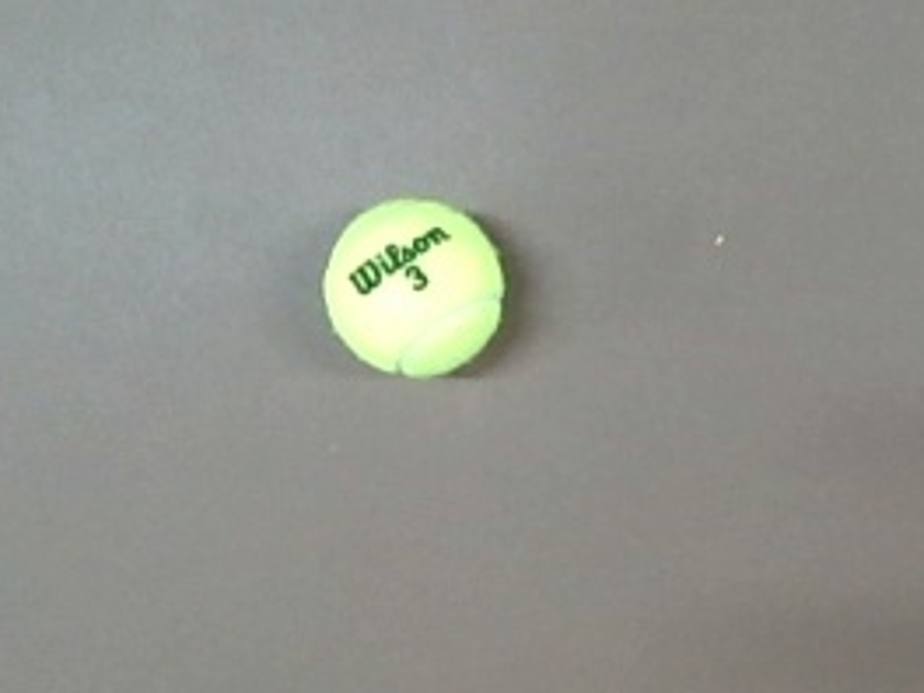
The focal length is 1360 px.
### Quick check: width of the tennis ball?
67 millimeters

